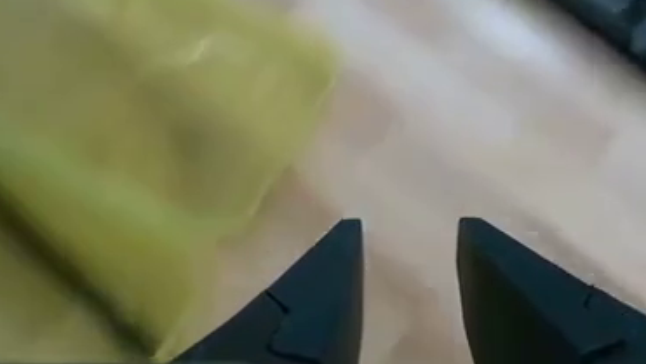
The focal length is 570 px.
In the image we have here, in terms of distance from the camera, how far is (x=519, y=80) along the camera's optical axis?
360mm

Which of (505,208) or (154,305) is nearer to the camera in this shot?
(154,305)

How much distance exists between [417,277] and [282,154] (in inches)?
3.93

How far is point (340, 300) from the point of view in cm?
7.3

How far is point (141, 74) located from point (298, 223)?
0.411ft

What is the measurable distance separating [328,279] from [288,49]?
0.935ft

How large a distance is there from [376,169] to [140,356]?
6.03 inches

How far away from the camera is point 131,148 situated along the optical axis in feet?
1.023

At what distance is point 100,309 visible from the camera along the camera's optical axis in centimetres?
27.6

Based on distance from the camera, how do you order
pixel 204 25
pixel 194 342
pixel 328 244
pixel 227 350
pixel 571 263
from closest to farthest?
1. pixel 227 350
2. pixel 328 244
3. pixel 194 342
4. pixel 571 263
5. pixel 204 25

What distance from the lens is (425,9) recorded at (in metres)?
0.373

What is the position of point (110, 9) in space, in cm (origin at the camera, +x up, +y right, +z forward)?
(10.3, -12.6, 34.4)

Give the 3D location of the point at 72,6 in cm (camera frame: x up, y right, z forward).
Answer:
(10.4, -14.7, 34.2)

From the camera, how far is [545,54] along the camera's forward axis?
37.1 cm

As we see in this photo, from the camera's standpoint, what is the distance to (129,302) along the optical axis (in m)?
0.280

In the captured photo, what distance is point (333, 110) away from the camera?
1.100 feet

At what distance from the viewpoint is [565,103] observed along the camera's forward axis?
0.357m

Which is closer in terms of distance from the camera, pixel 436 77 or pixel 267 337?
pixel 267 337

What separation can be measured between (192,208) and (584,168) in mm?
234

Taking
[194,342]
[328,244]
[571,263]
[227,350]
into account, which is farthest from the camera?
[571,263]

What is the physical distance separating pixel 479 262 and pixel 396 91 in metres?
0.267

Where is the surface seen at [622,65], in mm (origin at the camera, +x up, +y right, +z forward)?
(81, 209, 375)

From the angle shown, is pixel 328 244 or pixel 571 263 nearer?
pixel 328 244
